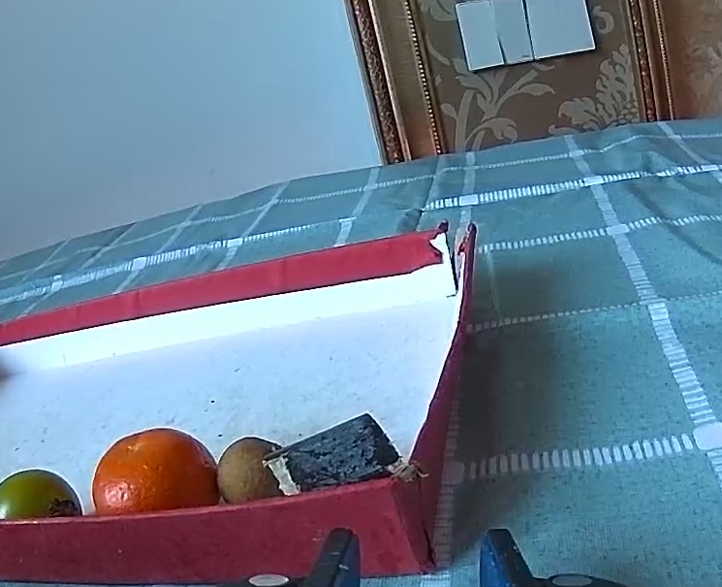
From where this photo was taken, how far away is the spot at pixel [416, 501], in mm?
About 185 millimeters.
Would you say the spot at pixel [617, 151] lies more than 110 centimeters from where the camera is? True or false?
False
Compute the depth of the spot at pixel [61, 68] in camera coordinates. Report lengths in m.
About 0.888 meters.
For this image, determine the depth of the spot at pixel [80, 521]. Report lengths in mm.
199 millimeters, roughly.
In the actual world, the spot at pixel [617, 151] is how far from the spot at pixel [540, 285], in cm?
About 25.5 centimeters, straight-line.
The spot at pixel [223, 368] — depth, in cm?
About 34.4 centimeters.
